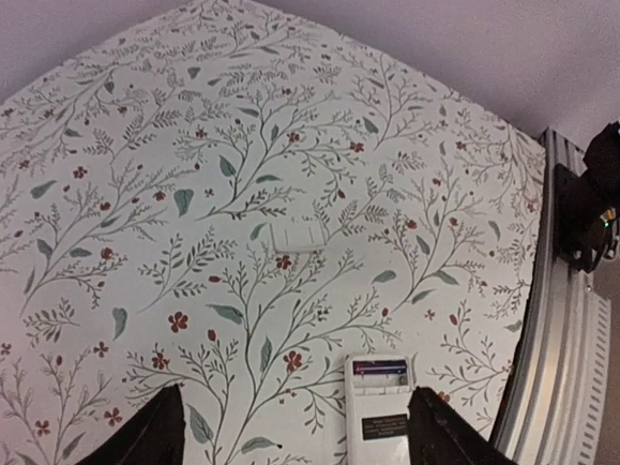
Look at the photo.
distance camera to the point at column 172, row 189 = 34.1 cm.
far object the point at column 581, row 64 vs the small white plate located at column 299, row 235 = The point at column 581, row 64.
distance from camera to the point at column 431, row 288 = 33.3 cm.
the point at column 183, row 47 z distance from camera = 48.6 cm.
